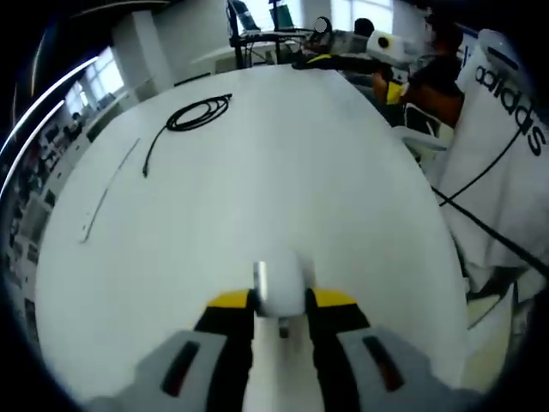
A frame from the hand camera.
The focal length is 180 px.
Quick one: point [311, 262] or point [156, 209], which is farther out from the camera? point [156, 209]
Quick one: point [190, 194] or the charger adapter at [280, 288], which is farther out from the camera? point [190, 194]
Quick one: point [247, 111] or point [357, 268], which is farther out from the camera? point [247, 111]
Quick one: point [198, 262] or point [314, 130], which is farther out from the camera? point [314, 130]
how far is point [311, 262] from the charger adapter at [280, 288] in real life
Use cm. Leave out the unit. 5.5
